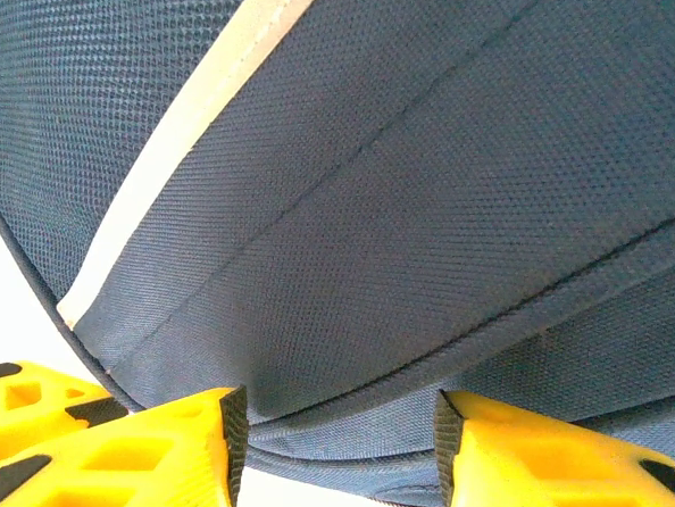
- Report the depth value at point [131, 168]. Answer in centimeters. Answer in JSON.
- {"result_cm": 9.9}
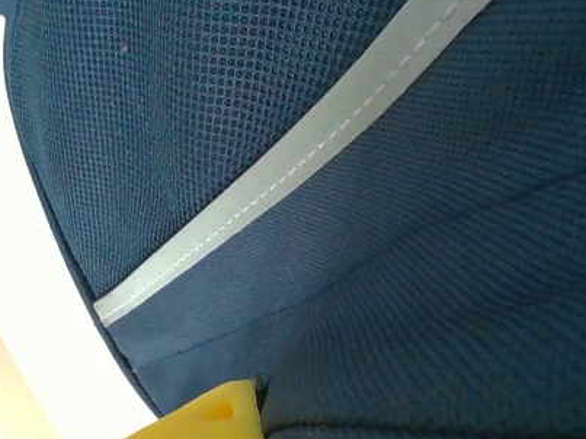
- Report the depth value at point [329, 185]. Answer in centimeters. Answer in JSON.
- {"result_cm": 11.8}
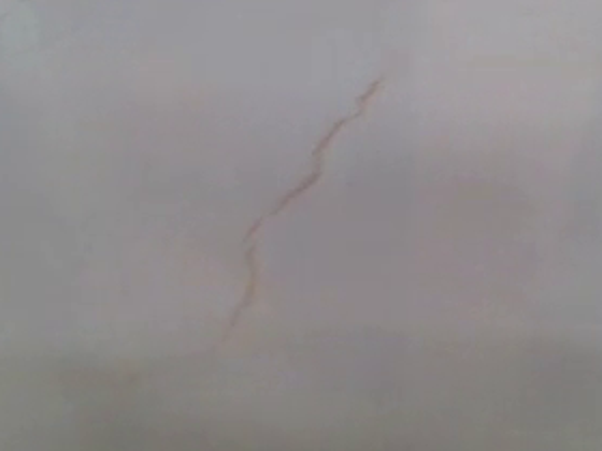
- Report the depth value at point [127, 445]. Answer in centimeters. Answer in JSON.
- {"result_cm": 18.7}
